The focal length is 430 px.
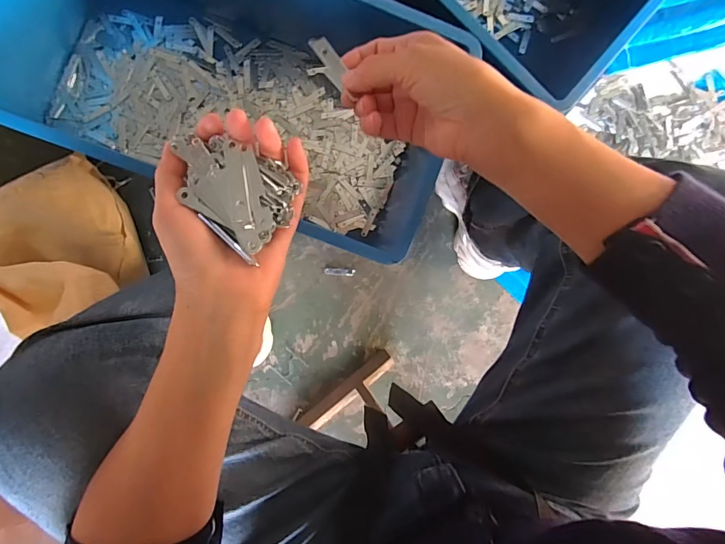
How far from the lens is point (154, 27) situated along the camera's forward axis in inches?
26.30

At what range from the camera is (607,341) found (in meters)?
0.340

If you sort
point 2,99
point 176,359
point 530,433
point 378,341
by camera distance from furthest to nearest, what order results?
point 378,341
point 2,99
point 530,433
point 176,359

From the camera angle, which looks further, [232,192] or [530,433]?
[530,433]

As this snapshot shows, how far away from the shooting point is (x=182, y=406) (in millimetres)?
231

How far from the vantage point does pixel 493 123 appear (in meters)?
0.244

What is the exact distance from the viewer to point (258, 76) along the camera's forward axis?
2.259 ft

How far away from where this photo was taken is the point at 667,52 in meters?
0.776

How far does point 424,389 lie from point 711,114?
714 millimetres

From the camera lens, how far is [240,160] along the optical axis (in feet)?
0.809

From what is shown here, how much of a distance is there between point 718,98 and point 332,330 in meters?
0.806

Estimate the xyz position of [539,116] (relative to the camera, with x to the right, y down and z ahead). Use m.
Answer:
(0.096, -0.085, 0.238)

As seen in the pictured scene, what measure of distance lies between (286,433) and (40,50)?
649mm

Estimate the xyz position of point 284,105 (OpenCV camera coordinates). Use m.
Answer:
(-0.129, -0.274, 0.694)

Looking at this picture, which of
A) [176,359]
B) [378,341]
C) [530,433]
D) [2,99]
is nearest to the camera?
[176,359]

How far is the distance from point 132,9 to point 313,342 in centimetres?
62.4

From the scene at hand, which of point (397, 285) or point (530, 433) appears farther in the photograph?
point (397, 285)

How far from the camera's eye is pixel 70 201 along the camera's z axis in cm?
61.7

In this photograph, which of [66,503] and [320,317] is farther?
[320,317]

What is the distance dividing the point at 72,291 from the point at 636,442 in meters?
0.556

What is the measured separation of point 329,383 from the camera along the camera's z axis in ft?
2.518

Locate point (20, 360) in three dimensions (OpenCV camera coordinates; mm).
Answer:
(-229, 59, 273)

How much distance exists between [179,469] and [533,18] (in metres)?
0.832
